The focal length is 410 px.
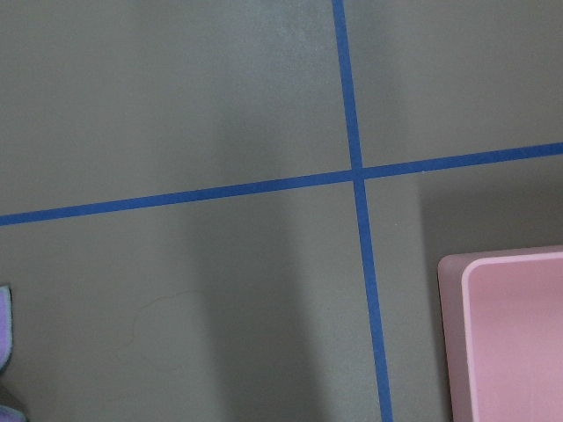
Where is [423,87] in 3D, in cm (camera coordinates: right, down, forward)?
(12.5, -10.8, 36.0)

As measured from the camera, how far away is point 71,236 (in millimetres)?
400

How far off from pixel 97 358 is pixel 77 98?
0.256 metres

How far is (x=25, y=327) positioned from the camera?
15.96 inches

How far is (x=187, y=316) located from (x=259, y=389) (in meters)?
0.095

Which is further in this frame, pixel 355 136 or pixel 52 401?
pixel 52 401

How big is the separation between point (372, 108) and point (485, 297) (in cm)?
19.2

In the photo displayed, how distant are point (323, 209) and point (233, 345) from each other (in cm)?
15.2

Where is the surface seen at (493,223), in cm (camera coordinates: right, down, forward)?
(18.2, 1.2, 35.2)

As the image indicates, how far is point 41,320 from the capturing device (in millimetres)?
403

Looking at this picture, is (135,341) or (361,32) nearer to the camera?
(361,32)

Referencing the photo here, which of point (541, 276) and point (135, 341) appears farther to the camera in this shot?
point (135, 341)

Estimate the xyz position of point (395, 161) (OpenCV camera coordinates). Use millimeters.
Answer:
(101, -43, 363)

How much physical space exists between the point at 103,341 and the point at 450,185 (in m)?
0.357

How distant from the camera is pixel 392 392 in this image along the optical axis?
1.186 feet

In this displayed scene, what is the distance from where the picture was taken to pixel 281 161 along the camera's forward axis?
0.375 metres

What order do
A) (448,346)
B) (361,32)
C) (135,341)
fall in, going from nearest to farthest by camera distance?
(448,346), (361,32), (135,341)

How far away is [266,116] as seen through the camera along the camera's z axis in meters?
0.377

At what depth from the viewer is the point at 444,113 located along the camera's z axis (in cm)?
35.8

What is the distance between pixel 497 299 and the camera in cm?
34.8

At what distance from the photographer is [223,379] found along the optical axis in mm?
381

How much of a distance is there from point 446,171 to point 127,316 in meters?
0.325

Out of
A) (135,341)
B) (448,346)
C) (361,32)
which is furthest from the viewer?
(135,341)
